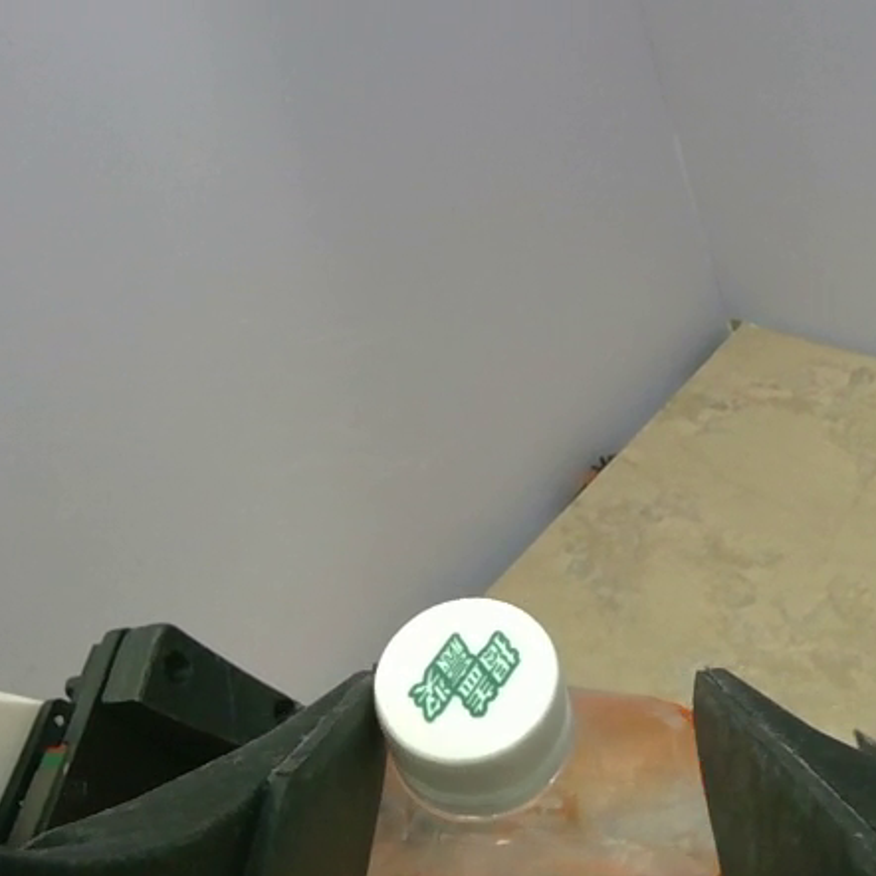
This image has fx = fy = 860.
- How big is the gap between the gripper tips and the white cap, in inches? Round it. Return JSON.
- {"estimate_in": 1}
